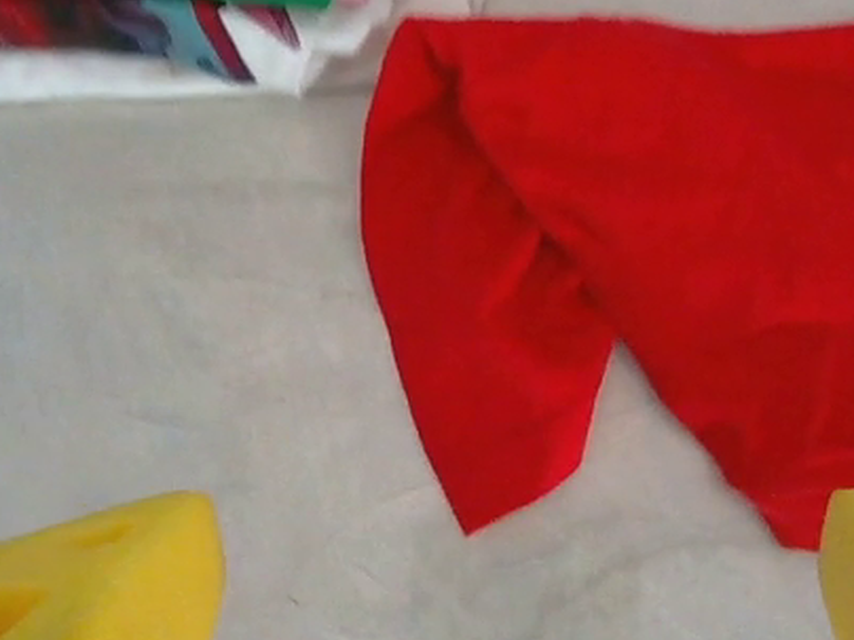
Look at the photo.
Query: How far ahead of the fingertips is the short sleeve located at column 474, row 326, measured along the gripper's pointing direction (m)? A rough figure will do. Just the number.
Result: 0.17
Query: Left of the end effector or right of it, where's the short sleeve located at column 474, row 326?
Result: left
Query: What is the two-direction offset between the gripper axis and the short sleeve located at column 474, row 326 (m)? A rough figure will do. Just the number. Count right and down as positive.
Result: -0.01, 0.08
